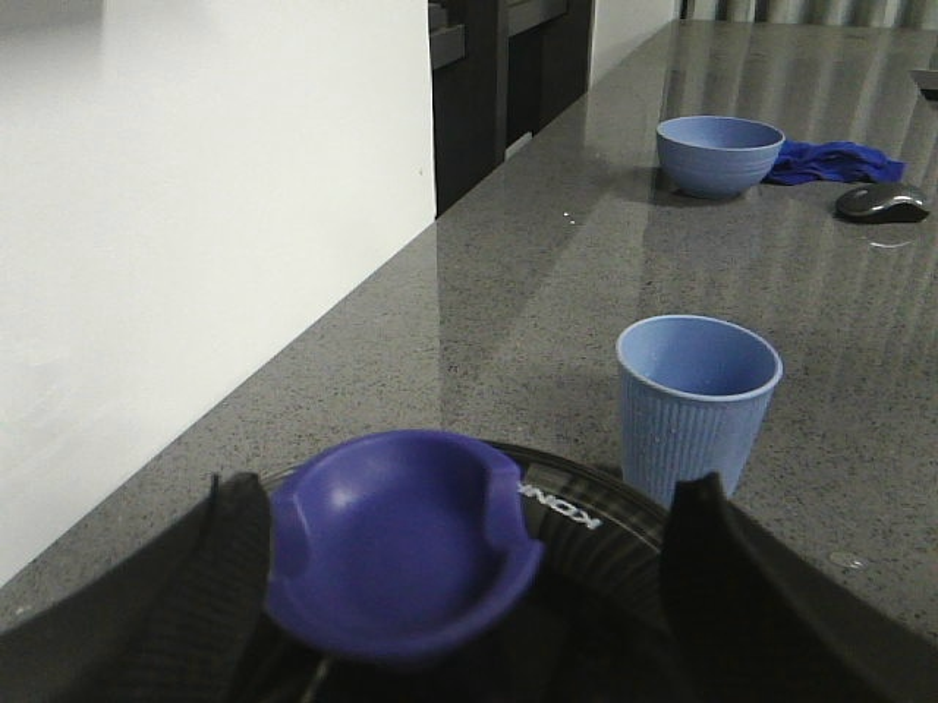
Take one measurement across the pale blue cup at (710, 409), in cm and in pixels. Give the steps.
Physical size ~ 7.2 cm
Opposite edges: (621, 413), (767, 407)
Size in the image = sqrt((767 - 621)**2 + (413 - 407)**2) = 146 px
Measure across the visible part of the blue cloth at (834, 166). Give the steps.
Physical size ~ 5.1 cm
Opposite edges: (834, 142), (834, 180)
Size in the image = 180 - 142 = 38 px
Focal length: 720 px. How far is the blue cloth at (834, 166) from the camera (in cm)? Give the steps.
Depth = focal length * physical size / size in the image = 720 * 5.1 / 38 = 96.6 cm
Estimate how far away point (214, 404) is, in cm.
51.4
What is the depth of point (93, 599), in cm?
7.3
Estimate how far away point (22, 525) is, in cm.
39.1
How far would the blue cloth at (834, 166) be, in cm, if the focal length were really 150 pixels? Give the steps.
Depth = focal length * physical size / size in the image = 150 * 5.1 / 38 = 20.1 cm
